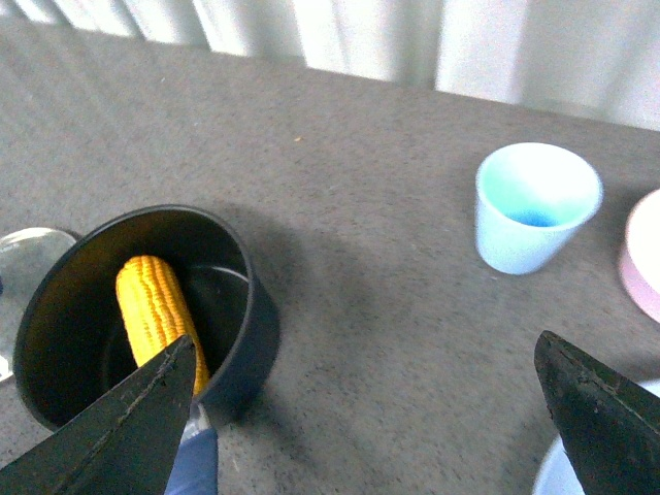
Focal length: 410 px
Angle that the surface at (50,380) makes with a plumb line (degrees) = 11
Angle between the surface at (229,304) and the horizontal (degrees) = 3
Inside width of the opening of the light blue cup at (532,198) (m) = 0.070
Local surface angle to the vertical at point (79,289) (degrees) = 9
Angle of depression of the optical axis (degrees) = 56
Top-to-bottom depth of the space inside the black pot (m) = 0.082
